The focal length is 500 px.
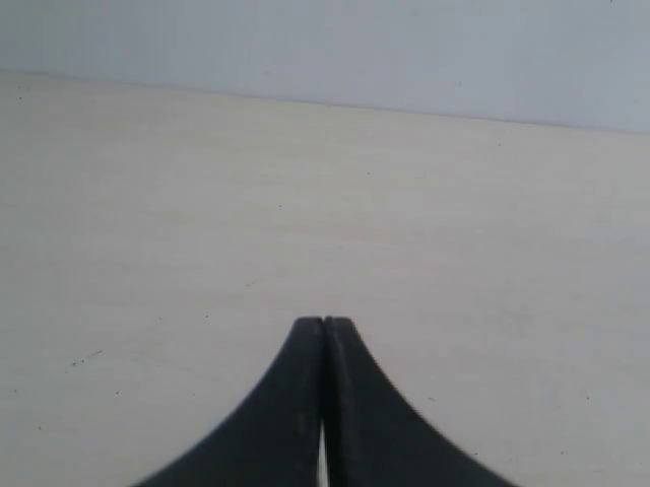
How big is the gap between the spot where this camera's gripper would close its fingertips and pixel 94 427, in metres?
0.21

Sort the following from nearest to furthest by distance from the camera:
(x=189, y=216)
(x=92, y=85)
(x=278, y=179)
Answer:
(x=189, y=216) < (x=278, y=179) < (x=92, y=85)

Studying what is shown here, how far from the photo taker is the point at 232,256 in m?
0.40

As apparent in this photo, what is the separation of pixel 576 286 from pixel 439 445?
0.40 meters

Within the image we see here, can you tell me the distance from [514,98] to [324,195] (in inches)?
13.84

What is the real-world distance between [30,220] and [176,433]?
23.4 cm

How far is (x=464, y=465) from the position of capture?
6.4cm

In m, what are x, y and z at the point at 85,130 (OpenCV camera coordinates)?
(-0.252, -0.096, 0.536)

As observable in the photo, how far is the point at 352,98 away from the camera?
67.2cm

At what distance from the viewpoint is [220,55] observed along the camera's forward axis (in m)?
0.63

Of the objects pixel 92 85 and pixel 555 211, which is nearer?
pixel 555 211

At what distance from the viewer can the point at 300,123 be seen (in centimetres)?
61.4

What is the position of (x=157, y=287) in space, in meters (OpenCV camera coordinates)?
(-0.119, 0.048, 0.362)

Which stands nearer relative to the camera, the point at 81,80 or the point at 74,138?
the point at 74,138

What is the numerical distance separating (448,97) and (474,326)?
39.8cm

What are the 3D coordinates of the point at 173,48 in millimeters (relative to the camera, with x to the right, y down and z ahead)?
(-185, -214, 622)

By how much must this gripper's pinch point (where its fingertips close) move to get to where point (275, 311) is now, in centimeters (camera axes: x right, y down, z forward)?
(-3.5, 3.3, 23.6)

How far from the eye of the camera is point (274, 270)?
39.2 cm

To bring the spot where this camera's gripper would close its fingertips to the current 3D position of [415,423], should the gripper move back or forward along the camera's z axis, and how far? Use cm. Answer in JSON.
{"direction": "back", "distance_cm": 4.5}

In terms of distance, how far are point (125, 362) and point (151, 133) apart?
30.9cm

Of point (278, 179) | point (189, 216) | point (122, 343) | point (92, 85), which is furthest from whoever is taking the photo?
point (92, 85)

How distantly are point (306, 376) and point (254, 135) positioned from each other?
0.51 meters

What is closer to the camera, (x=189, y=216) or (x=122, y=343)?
(x=122, y=343)

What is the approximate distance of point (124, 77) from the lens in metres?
0.64

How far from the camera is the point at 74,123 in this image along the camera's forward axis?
1.796ft

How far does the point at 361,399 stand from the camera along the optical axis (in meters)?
0.08

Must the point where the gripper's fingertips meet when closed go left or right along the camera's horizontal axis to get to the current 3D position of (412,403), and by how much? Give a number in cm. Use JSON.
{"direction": "right", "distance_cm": 5.3}
